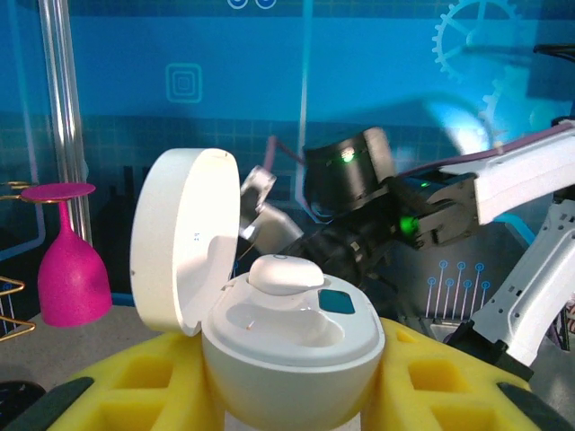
Camera-to-point (508, 115) range?
=> Looks like 65.2 cm.
Camera-to-charging case at pixel (287, 351) range?
=> Looks like 6.3 cm.
Camera-to-point (274, 72) range?
=> Looks like 68.2 cm.
Camera-to-point (83, 99) range?
=> Looks like 73.7 cm.
